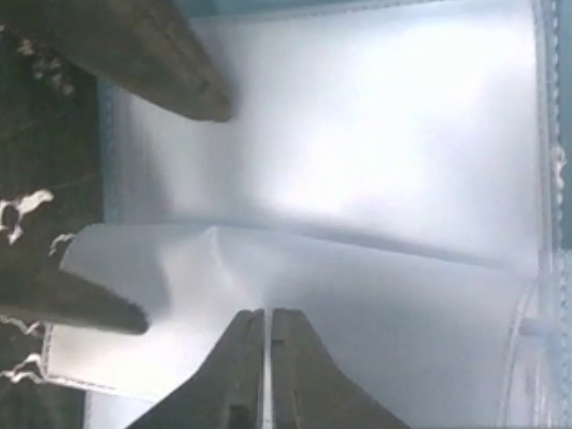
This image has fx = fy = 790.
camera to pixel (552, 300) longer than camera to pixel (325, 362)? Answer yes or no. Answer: Yes.
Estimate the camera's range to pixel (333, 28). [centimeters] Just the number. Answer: 15.5
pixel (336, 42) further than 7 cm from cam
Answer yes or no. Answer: Yes.
